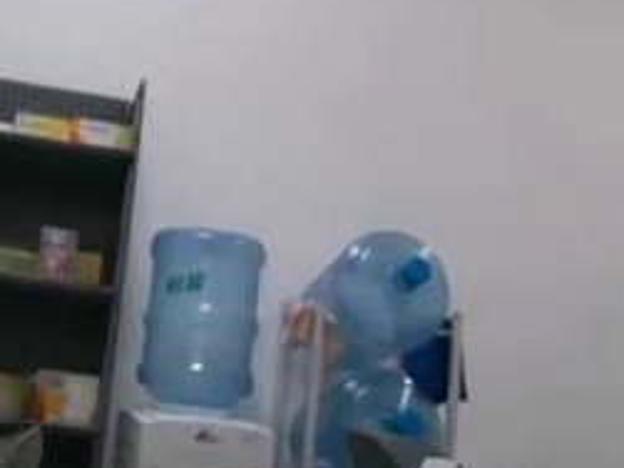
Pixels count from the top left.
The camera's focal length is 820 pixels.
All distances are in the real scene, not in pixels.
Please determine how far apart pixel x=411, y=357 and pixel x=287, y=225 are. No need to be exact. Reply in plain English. Roughly 0.5 m.
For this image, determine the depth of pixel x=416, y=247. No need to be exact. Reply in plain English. 1.9 m from the camera.
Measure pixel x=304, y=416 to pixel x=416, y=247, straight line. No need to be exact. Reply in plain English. About 0.5 m apart.
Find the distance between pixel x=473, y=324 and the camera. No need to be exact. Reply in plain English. Somewhere near 2.4 m.
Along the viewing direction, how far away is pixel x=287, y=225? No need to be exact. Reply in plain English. Its depth is about 2.2 m.
